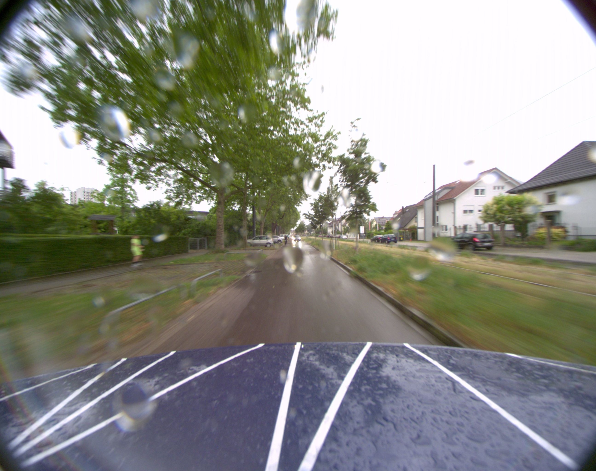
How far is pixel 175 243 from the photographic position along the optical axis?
52.9 feet

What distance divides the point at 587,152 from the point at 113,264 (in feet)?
136

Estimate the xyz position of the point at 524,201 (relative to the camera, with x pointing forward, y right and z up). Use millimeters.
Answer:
(20897, 22491, 3655)

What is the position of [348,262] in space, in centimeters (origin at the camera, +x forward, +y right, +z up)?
(1074, 251, -128)

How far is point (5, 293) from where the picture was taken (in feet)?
19.9

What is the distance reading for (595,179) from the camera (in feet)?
63.7

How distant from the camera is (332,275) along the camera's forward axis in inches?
331

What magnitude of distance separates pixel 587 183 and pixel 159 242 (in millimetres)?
37789

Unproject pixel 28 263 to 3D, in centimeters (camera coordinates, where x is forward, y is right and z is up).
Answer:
(740, -956, -91)

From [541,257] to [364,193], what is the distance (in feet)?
46.5

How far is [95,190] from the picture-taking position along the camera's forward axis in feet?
110

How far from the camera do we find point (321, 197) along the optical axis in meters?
24.6

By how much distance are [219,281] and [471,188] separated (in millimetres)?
39980

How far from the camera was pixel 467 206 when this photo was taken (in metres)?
32.6

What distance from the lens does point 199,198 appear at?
25.4 meters

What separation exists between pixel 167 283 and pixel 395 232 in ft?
154

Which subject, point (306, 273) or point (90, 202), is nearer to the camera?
point (306, 273)

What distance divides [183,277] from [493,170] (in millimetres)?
43019

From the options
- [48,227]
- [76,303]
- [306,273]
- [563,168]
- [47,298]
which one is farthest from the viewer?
[563,168]

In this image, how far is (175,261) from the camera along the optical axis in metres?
12.0

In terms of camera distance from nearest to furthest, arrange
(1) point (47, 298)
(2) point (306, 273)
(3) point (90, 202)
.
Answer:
(1) point (47, 298), (2) point (306, 273), (3) point (90, 202)

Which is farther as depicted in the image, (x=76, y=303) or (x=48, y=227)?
(x=48, y=227)
